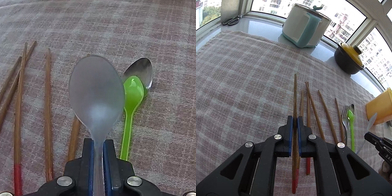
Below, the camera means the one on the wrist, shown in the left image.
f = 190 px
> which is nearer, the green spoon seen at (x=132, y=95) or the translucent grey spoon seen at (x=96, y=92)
The translucent grey spoon, by the look of it.
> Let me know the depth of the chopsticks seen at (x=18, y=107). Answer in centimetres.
The depth is 21.8 centimetres.
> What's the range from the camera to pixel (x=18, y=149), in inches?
About 7.5 inches.
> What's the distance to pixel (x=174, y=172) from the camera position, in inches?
That's 5.9 inches.
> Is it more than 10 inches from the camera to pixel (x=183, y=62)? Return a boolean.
false
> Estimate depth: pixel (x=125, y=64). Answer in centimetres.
That's 21.7 centimetres.
